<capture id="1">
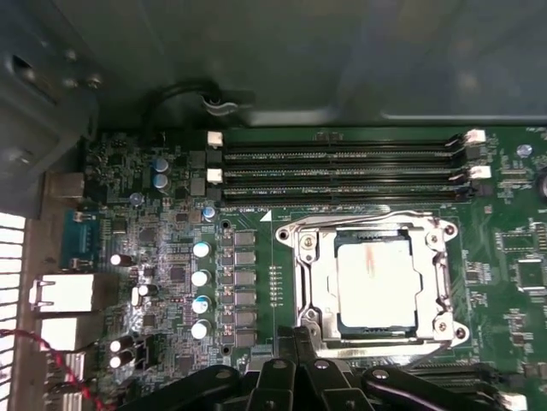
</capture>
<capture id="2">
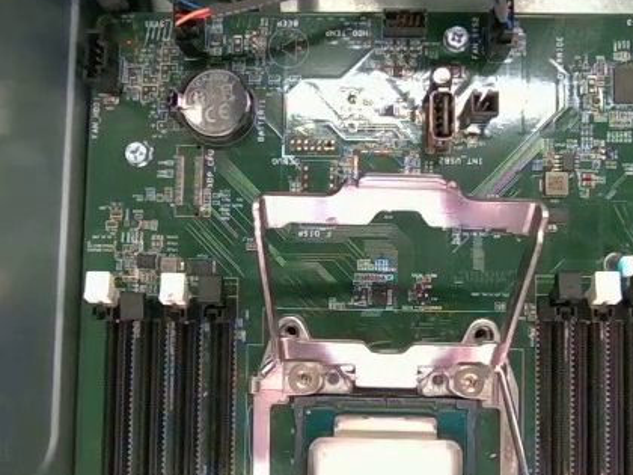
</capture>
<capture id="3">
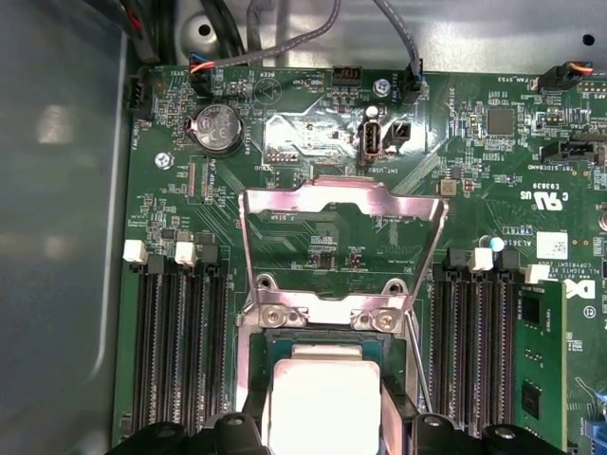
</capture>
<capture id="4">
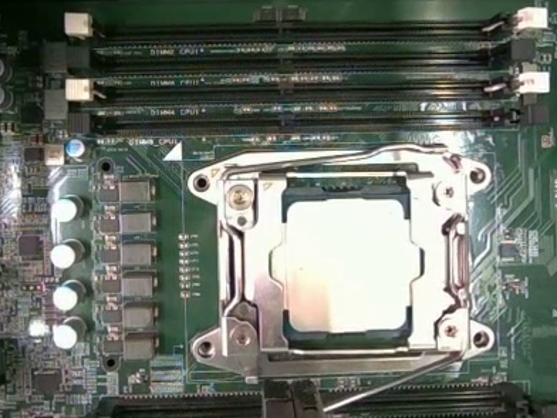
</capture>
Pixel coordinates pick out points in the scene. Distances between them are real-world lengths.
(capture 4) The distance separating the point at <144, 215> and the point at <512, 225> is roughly 5 inches.
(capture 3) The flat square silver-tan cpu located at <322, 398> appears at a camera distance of 6 inches.
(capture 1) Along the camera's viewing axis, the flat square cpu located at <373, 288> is 7 inches out.
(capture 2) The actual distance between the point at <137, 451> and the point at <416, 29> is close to 6 inches.
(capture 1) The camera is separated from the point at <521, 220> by 8 inches.
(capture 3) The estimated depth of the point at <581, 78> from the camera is 6 inches.
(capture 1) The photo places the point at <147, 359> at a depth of 6 inches.
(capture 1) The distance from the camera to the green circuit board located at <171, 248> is 7 inches.
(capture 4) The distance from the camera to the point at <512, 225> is 8 inches.
